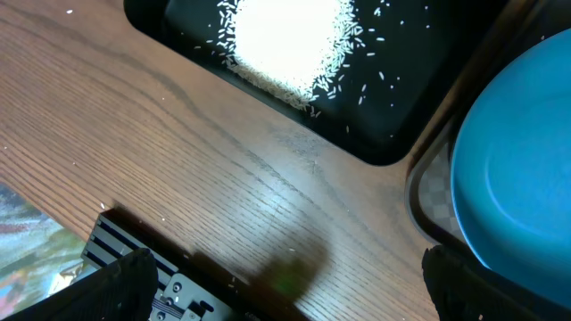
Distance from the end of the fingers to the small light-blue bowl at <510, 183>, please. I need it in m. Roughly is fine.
0.24
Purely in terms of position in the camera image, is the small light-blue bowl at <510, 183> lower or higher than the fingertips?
higher
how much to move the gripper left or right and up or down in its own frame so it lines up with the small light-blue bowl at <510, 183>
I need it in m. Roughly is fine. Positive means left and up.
(-0.19, -0.05)
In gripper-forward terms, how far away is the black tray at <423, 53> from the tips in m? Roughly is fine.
0.19
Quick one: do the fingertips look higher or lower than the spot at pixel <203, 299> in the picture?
higher
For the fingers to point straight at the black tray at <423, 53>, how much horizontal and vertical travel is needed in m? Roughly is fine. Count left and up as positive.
(-0.11, 0.05)
